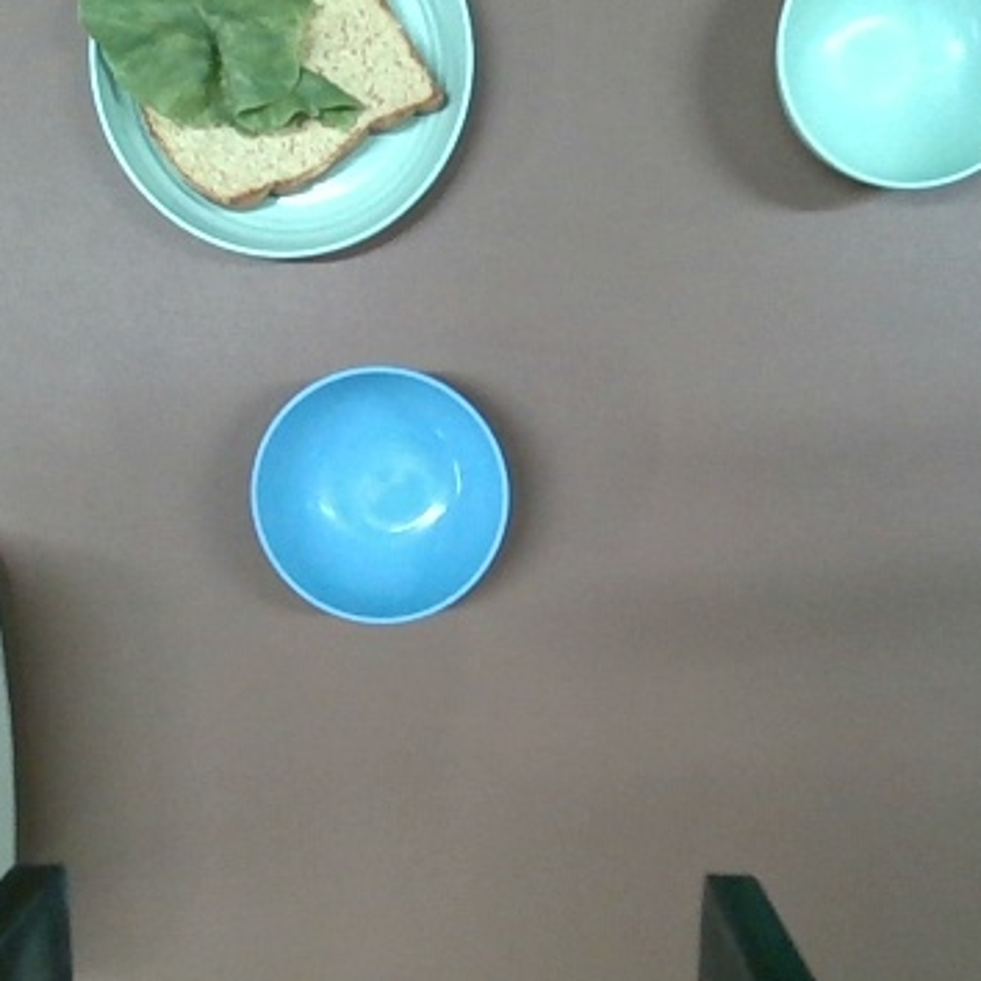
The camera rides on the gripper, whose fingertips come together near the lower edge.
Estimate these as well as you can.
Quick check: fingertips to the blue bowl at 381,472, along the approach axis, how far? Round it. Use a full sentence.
The along-axis distance from the fingertips to the blue bowl at 381,472 works out to 44 cm.

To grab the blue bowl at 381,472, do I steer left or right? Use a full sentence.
In this image, the blue bowl at 381,472 sits on the gripper's left.

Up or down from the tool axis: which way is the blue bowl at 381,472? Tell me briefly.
It's up.

